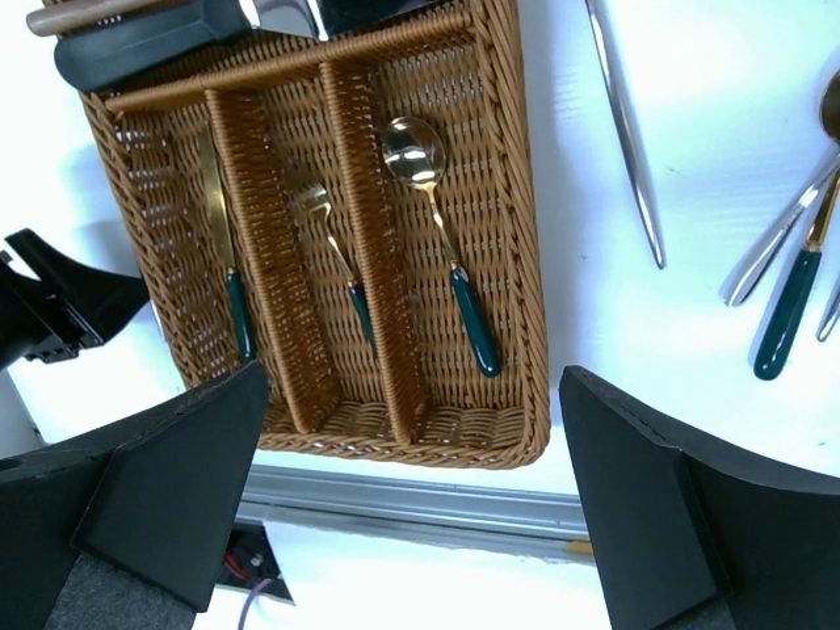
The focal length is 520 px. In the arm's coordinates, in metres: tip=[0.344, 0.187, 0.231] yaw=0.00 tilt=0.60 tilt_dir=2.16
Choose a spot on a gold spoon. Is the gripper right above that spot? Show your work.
Gold spoon: at (440, 223)
Where the gripper would land: (527, 243)
Gap right in the image: about -0.065 m
Gap up in the image: about -0.001 m
Image right, in the arm's axes = (cos(yaw), sin(yaw)) = (cos(0.00), sin(0.00)) = (1.000, 0.000)
Image up, in the arm's axes = (-sin(yaw), cos(yaw)) = (0.000, 1.000)
Move = gap right * image right + gap up * image up = -0.065 * (1.000, 0.000) + (-0.001) * (0.000, 1.000) = (-0.065, -0.001) m
Goal = tip + move = (0.344, 0.187) + (-0.065, -0.001) = (0.279, 0.186) m
Length of the move = sqrt((-0.065)^2 + (-0.001)^2) = 0.065 m
Lined up (within 0.02 m)? 0.065 >= 0.02, so no
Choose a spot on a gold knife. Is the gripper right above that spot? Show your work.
Gold knife: at (223, 250)
Where the gripper would land: (527, 243)
Gap right in the image: about -0.249 m
Gap up in the image: about -0.034 m
Image right, in the arm's axes = (cos(yaw), sin(yaw)) = (cos(0.00), sin(0.00)) = (1.000, 0.000)
Image up, in the arm's axes = (-sin(yaw), cos(yaw)) = (0.000, 1.000)
Move = gap right * image right + gap up * image up = -0.249 * (1.000, 0.000) + (-0.034) * (0.000, 1.000) = (-0.249, -0.034) m
Goal = tip + move = (0.344, 0.187) + (-0.249, -0.034) = (0.095, 0.153) m
Length of the move = sqrt((-0.249)^2 + (-0.034)^2) = 0.251 m
Lined up (within 0.02 m)? 0.251 >= 0.02, so no
